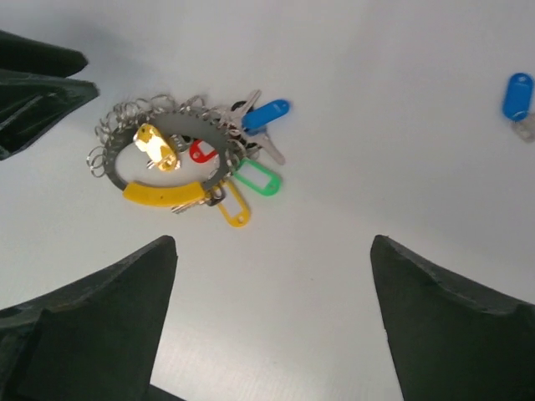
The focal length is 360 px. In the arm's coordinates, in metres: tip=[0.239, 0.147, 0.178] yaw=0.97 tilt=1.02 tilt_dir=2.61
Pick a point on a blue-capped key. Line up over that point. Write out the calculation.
Blue-capped key: at (521, 83)
Spot straight below the gripper: (294, 245)
Gap right in the picture ~ 0.207 m
Gap up in the picture ~ 0.144 m
Picture right, in the arm's axes = (cos(yaw), sin(yaw)) = (cos(0.97), sin(0.97)) = (0.565, 0.825)
Picture up, in the arm's axes = (-sin(yaw), cos(yaw)) = (-0.825, 0.565)
Move = gap right * picture right + gap up * picture up = 0.207 * (0.565, 0.825) + 0.144 * (-0.825, 0.565) = (-0.002, 0.252) m
New position = tip + move = (0.239, 0.147) + (-0.002, 0.252) = (0.237, 0.399) m
Length of the move = sqrt((-0.002)**2 + 0.252**2) = 0.252 m
Lined up before moving (within 0.02 m)? 0.252 >= 0.02, so no
